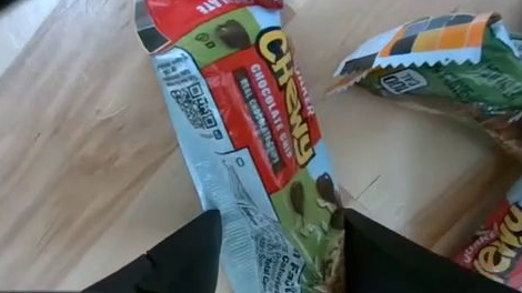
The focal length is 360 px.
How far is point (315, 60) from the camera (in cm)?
9.6
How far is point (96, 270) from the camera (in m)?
0.103
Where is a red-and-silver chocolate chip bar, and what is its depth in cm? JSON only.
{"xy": [251, 150], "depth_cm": 8.4}
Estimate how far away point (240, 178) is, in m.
0.086
